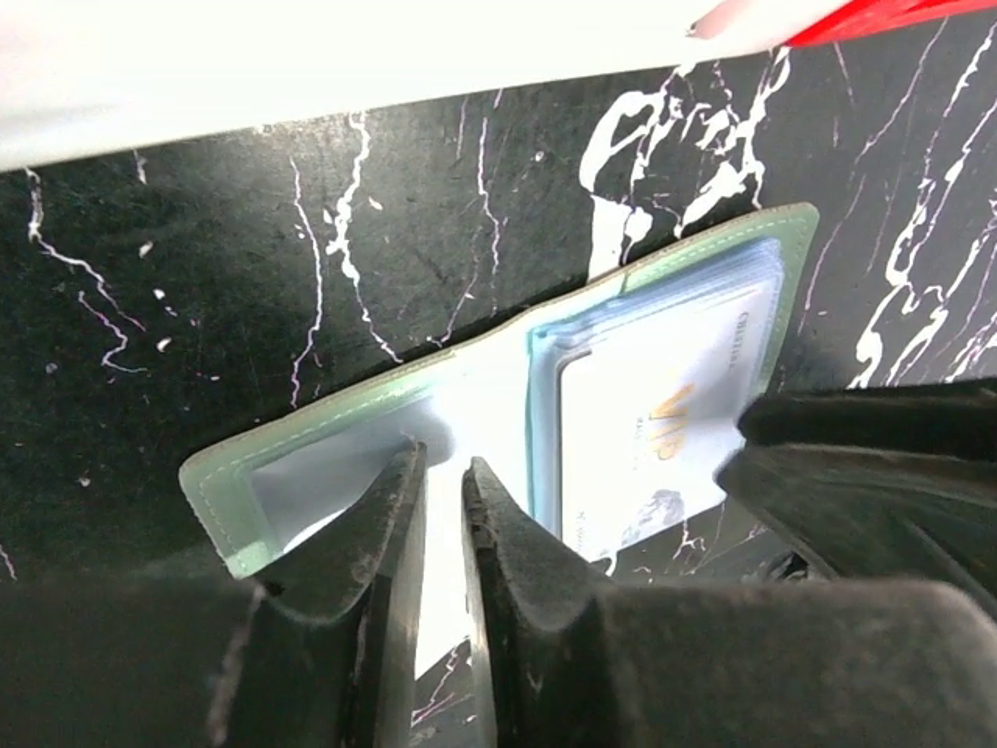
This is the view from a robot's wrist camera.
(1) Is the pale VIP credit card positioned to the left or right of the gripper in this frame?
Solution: Horizontally, the pale VIP credit card is offset from the gripper to the right.
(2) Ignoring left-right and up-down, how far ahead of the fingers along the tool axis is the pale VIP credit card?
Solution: The fingertips would draw level with the pale VIP credit card after a forward move of 29 millimetres.
